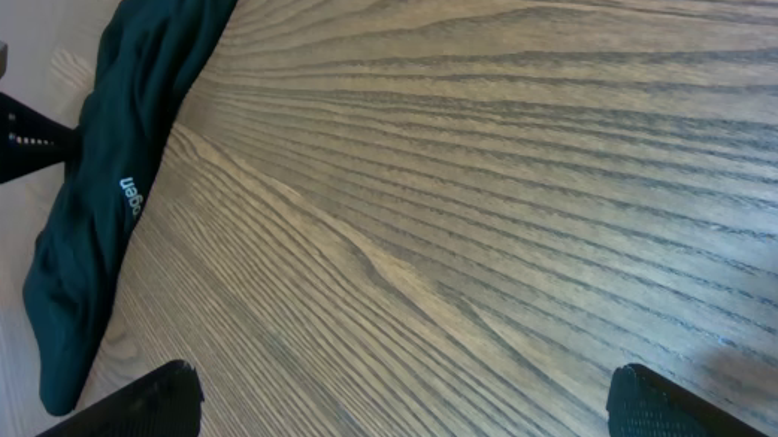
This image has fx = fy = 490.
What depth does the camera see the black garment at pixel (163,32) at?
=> Around 0.379 metres.
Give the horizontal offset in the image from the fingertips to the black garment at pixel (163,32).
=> Looks like 0.192 metres left.
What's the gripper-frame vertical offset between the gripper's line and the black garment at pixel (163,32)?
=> Moving 0.042 metres up aligns it.
